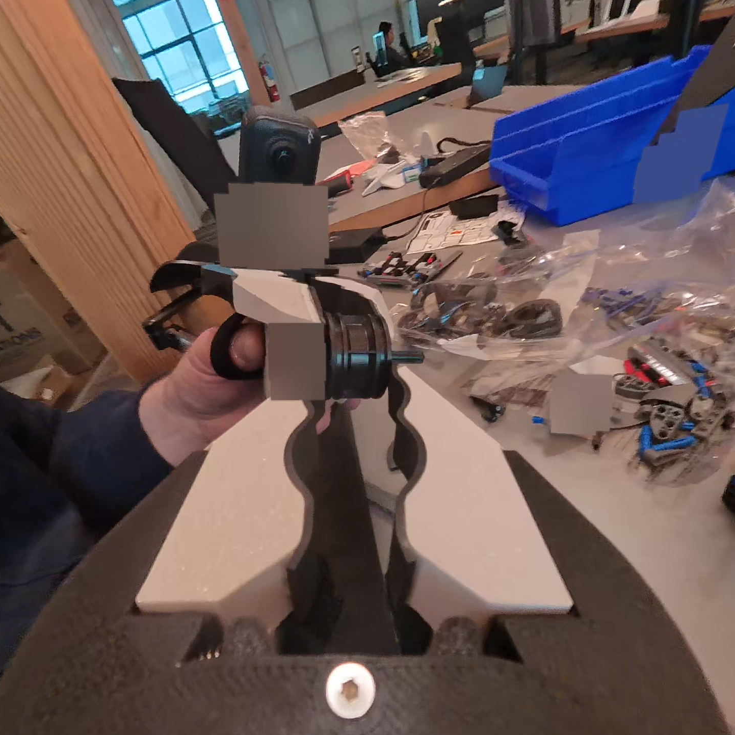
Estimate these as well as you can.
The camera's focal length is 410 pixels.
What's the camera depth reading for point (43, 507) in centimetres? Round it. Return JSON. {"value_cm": 27}
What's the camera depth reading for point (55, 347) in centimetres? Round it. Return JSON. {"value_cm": 240}
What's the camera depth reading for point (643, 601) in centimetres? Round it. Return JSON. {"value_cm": 6}
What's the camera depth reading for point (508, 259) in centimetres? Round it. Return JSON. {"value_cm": 45}
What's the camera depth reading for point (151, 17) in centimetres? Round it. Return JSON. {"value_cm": 527}
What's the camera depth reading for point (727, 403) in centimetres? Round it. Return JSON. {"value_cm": 26}
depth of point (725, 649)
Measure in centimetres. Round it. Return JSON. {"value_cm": 17}
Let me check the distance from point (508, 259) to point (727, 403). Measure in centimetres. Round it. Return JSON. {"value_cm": 24}
